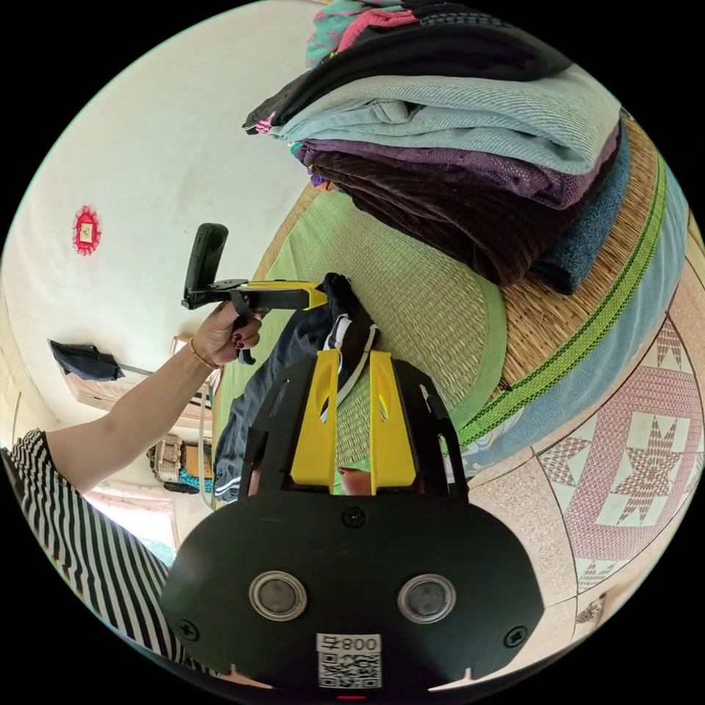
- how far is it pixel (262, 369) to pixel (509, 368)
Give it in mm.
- about 517 millimetres
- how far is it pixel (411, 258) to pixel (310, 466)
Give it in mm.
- about 279 millimetres
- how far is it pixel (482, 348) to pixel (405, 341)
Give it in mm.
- about 94 millimetres
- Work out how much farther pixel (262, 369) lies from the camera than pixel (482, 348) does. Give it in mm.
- about 333 millimetres
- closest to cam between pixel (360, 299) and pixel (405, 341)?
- pixel (405, 341)
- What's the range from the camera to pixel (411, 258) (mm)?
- about 260 millimetres
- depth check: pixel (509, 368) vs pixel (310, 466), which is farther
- pixel (509, 368)
